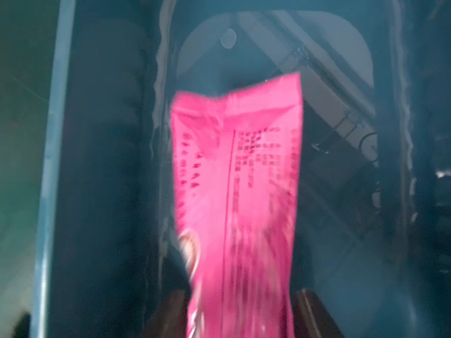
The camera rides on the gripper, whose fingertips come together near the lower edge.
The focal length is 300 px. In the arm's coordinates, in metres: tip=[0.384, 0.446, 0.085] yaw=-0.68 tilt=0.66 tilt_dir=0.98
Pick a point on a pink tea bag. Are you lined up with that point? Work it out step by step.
Pink tea bag: pixel (234, 183)
Going straight down, the gripper lands at: (240, 307)
Offset right in the image ~ -0.002 m
Offset up in the image ~ 0.042 m
Image right, in the arm's axes = (cos(yaw), sin(yaw)) = (cos(-0.68), sin(-0.68)) = (0.778, -0.629)
Image up, in the arm's axes = (-sin(yaw), cos(yaw)) = (0.629, 0.778)
Move = offset right * image right + offset up * image up = -0.002 * (0.778, -0.629) + 0.042 * (0.629, 0.778) = (0.025, 0.034) m
New position = tip + move = (0.384, 0.446) + (0.025, 0.034) = (0.409, 0.480) m
Distance to move = sqrt(0.025**2 + 0.034**2) = 0.042 m
Lined up (within 0.02 m)? 0.042 >= 0.02, so no
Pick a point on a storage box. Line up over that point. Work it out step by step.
Storage box: pixel (55, 115)
Going straight down, the gripper lands at: (240, 307)
Offset right in the image ~ -0.062 m
Offset up in the image ~ 0.061 m
Image right, in the arm's axes = (cos(yaw), sin(yaw)) = (cos(-0.68), sin(-0.68)) = (0.778, -0.629)
Image up, in the arm's axes = (-sin(yaw), cos(yaw)) = (0.629, 0.778)
Move = offset right * image right + offset up * image up = -0.062 * (0.778, -0.629) + 0.061 * (0.629, 0.778) = (-0.010, 0.086) m
New position = tip + move = (0.384, 0.446) + (-0.010, 0.086) = (0.374, 0.532) m
Distance to move = sqrt((-0.010)**2 + 0.086**2) = 0.087 m
Lined up before the move (within 0.02 m)? 0.087 >= 0.02, so no
